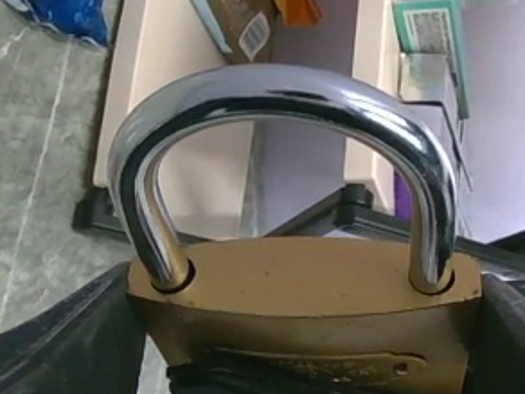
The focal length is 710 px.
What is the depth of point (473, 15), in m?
0.875
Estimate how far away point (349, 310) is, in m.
0.125
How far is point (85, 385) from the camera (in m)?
0.084
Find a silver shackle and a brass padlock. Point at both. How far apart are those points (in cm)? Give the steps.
Silver shackle: at (236, 94), depth: about 9.8 cm
Brass padlock: at (360, 312), depth: about 12.5 cm
Offset across the image: about 3.9 cm
Depth offset = 12.5 - 9.8 = 2.7 cm
Total distance = sqrt(offset across the image^2 + depth offset^2) = sqrt(3.9^2 + 2.7^2) = 4.7 cm
